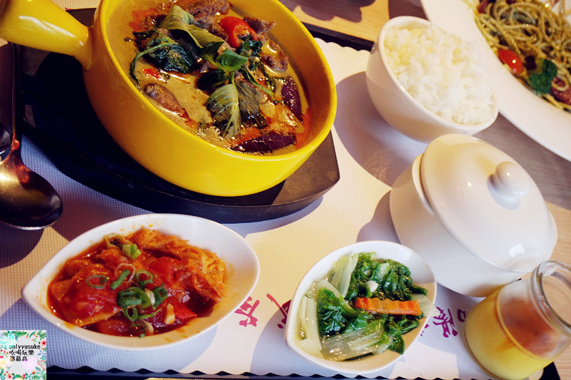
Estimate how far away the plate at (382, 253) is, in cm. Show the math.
Edge pixels: (290, 302), (434, 302)
Actual size ≈ 9.1 cm
Size in pixels = 434 - 290 = 144 px
Focal length ≈ 810 px
Distance = focal length · actual size / size in pixels = 810 · 9.1 / 144 = 51.2 cm
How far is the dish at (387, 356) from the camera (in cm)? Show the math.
Edge pixels: (290, 302), (434, 302)
Actual size ≈ 9.1 cm
Size in pixels = 434 - 290 = 144 px
Distance = focal length · actual size / size in pixels = 810 · 9.1 / 144 = 51.2 cm
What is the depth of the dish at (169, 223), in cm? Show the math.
Edge pixels: (30, 307), (255, 251)
Actual size ≈ 12.7 cm
Size in pixels = √((255 - 30)² + (307 - 251)²) = 232 px
Distance = focal length · actual size / size in pixels = 810 · 12.7 / 232 = 44.3 cm
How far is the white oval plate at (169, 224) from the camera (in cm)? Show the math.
Edge pixels: (32, 309), (256, 253)
Actual size ≈ 12.6 cm
Size in pixels = √((256 - 32)² + (309 - 253)²) = 231 px
Distance = focal length · actual size / size in pixels = 810 · 12.6 / 231 = 44.2 cm
